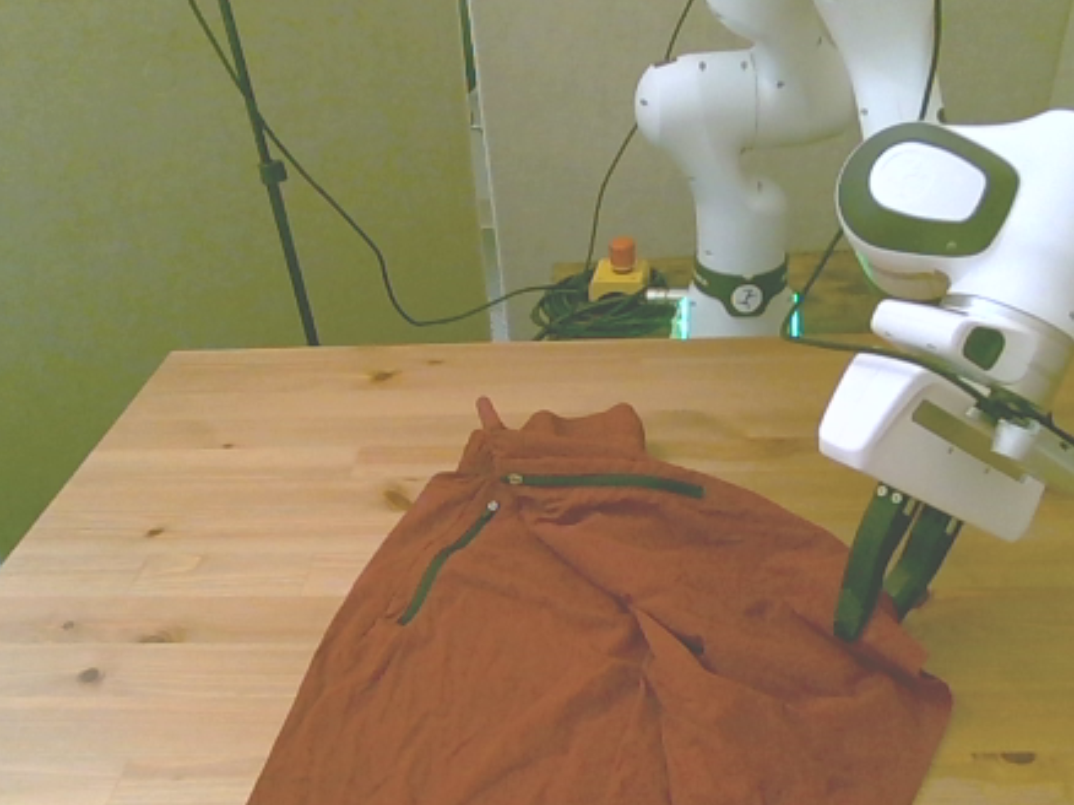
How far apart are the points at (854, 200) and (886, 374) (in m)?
0.128
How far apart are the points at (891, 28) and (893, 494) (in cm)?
35.4
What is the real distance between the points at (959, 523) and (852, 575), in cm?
8.3
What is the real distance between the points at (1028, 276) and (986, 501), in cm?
14.7
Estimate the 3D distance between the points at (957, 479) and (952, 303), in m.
0.109
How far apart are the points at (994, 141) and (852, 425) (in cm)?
20.6
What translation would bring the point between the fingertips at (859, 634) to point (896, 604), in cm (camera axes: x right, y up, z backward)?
2.4, 1.8, -0.2
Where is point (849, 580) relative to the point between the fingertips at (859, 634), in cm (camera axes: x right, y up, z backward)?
-1.0, 3.7, 1.3
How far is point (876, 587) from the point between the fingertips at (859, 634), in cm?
4.1
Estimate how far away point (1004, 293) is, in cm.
56.9
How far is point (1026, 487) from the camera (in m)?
0.637
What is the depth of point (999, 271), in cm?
57.6
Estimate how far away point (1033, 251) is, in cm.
56.6
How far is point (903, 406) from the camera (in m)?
0.543
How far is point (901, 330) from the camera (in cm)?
55.7
